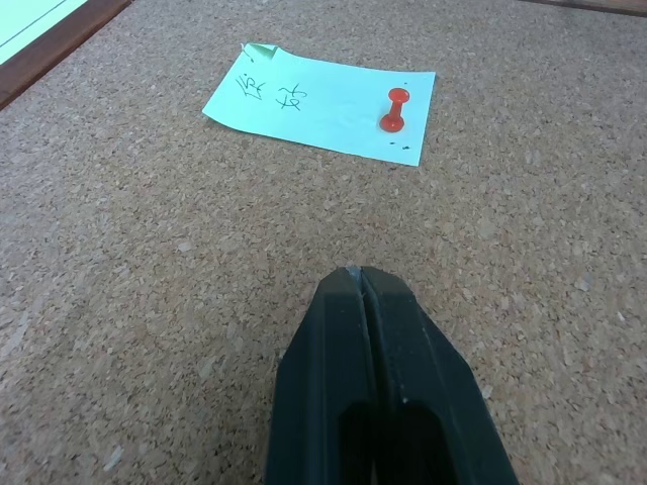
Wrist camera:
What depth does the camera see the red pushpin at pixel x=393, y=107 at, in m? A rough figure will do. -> Estimated at 0.13 m.
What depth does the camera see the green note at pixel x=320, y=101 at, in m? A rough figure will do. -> Estimated at 0.15 m.
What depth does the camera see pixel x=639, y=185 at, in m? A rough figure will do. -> Estimated at 0.12 m.
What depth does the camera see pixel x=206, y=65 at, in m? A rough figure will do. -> Estimated at 0.16 m.
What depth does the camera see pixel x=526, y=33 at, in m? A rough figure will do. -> Estimated at 0.17 m.
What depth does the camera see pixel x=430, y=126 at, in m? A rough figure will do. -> Estimated at 0.14 m.
